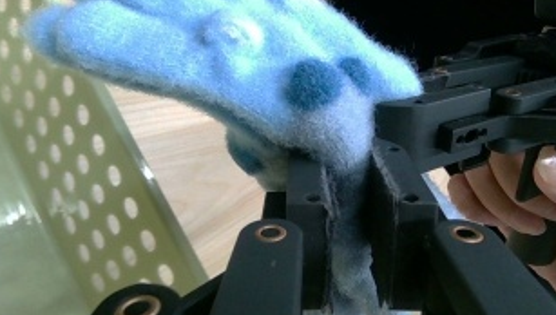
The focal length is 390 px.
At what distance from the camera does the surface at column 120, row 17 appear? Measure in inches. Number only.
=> 3
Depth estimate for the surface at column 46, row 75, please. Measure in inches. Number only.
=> 7
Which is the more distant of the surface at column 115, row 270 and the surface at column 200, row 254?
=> surface at column 200, row 254
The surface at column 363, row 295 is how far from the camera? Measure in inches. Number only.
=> 3
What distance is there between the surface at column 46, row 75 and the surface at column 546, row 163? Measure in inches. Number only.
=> 8
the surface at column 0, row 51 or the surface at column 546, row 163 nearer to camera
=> surface at column 546, row 163
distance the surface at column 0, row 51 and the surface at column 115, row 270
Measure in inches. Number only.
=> 5
